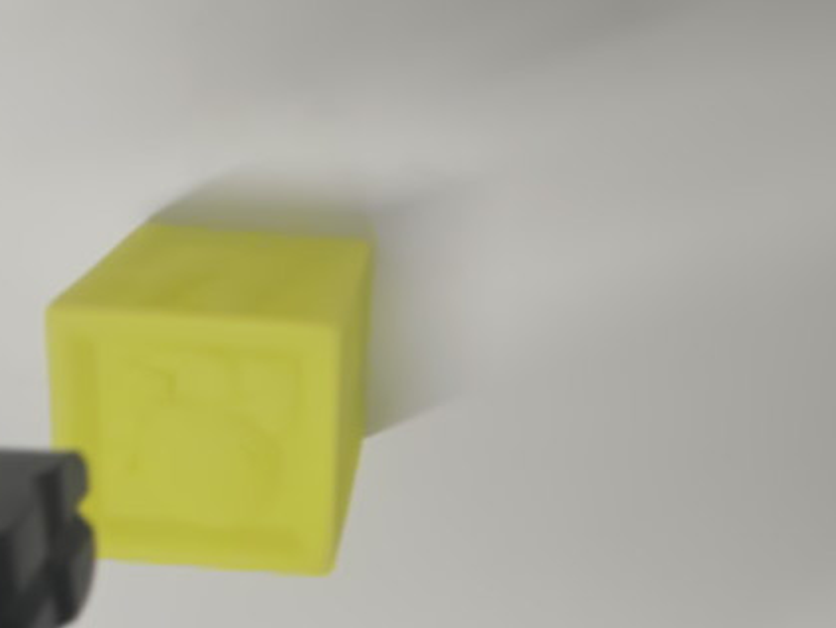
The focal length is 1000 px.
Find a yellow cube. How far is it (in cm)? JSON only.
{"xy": [220, 405], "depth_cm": 19.2}
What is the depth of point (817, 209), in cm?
22.8
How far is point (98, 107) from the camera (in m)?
0.226
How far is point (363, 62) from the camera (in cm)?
22.2
